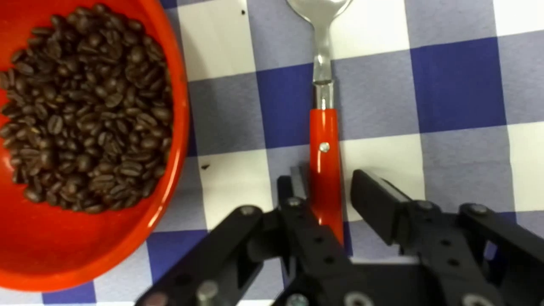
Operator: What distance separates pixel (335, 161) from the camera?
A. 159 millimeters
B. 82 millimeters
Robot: A
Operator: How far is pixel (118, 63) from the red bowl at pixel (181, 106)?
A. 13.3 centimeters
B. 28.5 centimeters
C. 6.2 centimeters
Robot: C
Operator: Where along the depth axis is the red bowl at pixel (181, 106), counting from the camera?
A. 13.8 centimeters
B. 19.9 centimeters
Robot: A
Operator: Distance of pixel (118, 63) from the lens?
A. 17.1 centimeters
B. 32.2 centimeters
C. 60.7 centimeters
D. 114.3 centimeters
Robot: A
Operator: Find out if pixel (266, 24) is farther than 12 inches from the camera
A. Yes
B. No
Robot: B
